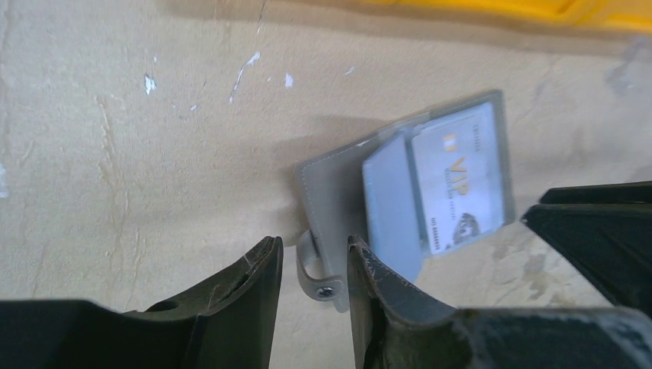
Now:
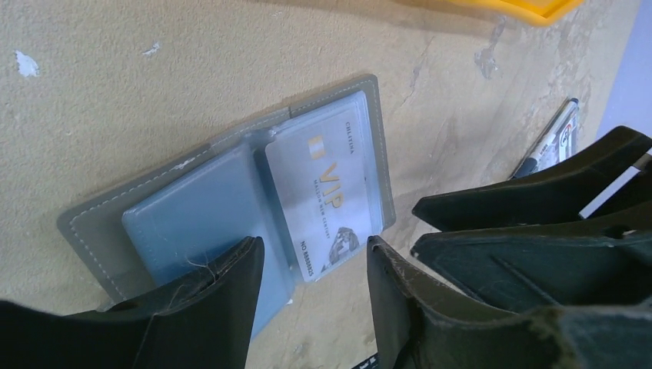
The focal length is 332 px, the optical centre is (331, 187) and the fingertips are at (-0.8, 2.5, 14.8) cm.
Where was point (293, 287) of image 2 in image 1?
[422, 260]
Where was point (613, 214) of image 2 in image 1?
out of view
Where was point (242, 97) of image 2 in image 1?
[399, 103]
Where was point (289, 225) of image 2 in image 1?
[424, 203]
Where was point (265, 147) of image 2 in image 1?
[412, 138]
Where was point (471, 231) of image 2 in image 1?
[580, 205]
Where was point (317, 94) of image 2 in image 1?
[452, 103]
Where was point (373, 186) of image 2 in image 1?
[495, 182]
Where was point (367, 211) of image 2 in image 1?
[488, 202]
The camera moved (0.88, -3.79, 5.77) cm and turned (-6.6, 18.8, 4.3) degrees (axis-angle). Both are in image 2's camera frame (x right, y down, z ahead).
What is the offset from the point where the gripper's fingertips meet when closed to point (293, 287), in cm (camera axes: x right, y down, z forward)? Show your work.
Match in image 1: (422, 260)
Lens distortion: small
Without the rotation = (422, 260) rotated by (6.6, -18.8, -4.3) degrees = (314, 216)
Shift in y = 216 - 287 = -71 px
Pixels from centre = 216 - 187 = 29 px
Depth = (focal length * move down - pixels from centre * move ahead) / shift = (332 * (-3.79) - 29 * 5.77) / (-71) = (-1258.28 - 167.33) / (-71) = -1425.61 / (-71) = 20.1 cm
Right of the camera = (x - centre x) * depth / focal length = (293 - 331) * 20.1 / 332 = -2.3 cm
Down from the camera = (y - centre y) * depth / focal length = (287 - 187) * 20.1 / 332 = 6.1 cm
From the fingertips = (right, down, depth) - fingertips = (-2.3, 6.1, 20.1) - (-0.8, 2.5, 14.8) = (-1.5, 3.6, 5.3) cm
Between the fingers? no
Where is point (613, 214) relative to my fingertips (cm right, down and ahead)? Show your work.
Match in image 1: out of view, so can't triangulate
Depth by eye: about 13.5 cm
Right of the camera: about 11.7 cm
Down from the camera: about 1.1 cm
From the fingertips = (right, down, depth) - fingertips = (11.7, 1.1, 13.5) - (-0.8, 2.5, 14.8) = (12.5, -1.4, -1.3) cm
Between the fingers? no
